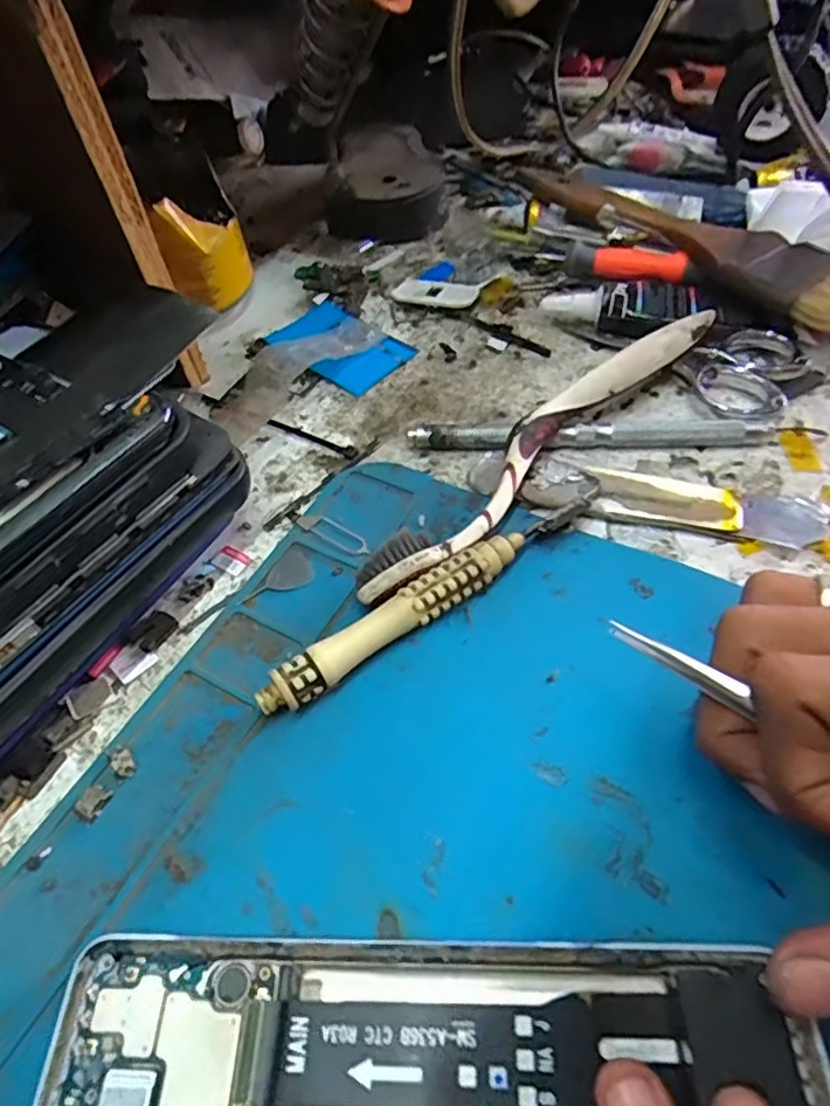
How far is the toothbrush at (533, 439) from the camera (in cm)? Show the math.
Edges: (367, 605), (680, 320)
Actual size across the line of sight ≈ 14.9 cm
Size in the image = sqrt((680 - 367)^2 + (605 - 320)^2) = 423 px
Focal length ≈ 650 px
Distance from the camera = focal length * actual size / size in the image = 650 * 14.9 / 423 = 22.9 cm
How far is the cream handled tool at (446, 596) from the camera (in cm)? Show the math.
Edges: (260, 708), (597, 489)
Actual size across the line of sight ≈ 12.4 cm
Size in the image = sqrt((597 - 260)^2 + (708 - 489)^2) = 402 px
Distance from the camera = focal length * actual size / size in the image = 650 * 12.4 / 402 = 20.0 cm
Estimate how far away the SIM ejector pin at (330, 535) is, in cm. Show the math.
Edges: (299, 516), (369, 552)
Actual size across the line of sight ≈ 2.7 cm
Size in the image = sqrt((369 - 299)^2 + (552 - 516)^2) = 79 px
Distance from the camera = focal length * actual size / size in the image = 650 * 2.7 / 79 = 22.2 cm
